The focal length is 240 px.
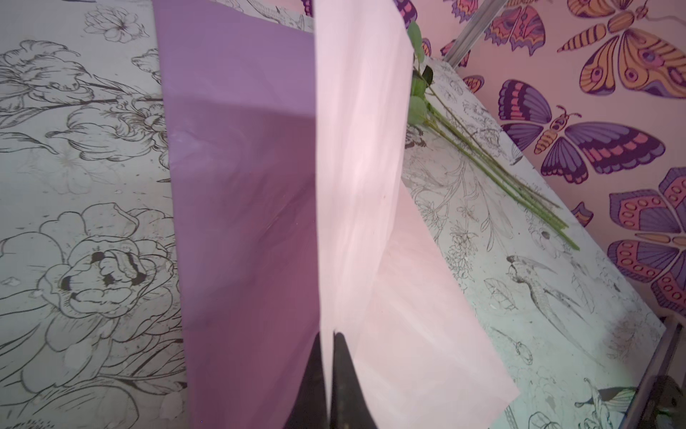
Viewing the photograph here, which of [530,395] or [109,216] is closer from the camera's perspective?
[109,216]

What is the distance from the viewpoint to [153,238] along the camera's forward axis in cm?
17.5

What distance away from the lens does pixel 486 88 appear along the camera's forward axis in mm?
679

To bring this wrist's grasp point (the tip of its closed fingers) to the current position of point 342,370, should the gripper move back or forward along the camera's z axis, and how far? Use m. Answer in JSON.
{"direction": "back", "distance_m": 0.022}

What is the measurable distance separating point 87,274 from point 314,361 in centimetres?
16.5

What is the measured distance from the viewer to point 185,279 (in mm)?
170

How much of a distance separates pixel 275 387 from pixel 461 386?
16.3 cm

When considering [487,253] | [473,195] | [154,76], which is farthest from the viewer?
[473,195]

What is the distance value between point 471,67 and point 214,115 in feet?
2.516

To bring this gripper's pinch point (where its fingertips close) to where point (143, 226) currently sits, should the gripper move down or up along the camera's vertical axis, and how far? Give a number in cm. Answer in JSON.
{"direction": "up", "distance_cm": 3.9}

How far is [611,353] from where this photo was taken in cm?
31.9

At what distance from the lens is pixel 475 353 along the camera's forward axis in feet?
0.766

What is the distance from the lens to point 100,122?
204mm

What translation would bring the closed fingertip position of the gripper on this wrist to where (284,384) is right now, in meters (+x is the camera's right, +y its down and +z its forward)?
(-0.030, 0.059, 0.068)

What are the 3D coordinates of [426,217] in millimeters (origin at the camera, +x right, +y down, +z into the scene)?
(124, 9, 309)

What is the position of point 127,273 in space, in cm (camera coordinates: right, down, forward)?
(-13.3, 4.0, 15.9)

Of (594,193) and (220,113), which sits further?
(594,193)

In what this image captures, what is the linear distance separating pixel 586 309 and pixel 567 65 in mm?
497

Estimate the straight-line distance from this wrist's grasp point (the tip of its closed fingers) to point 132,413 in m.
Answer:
0.122

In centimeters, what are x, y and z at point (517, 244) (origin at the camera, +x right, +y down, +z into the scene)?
(28.4, 5.0, 36.3)

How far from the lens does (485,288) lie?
28.6 cm

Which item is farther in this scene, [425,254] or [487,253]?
[487,253]

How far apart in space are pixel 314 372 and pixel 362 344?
5.48 inches

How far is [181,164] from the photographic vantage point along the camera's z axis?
0.700 ft

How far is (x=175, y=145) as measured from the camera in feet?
0.724

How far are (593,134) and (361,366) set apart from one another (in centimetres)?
68.0

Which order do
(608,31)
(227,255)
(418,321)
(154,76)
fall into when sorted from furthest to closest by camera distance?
(608,31) → (154,76) → (418,321) → (227,255)
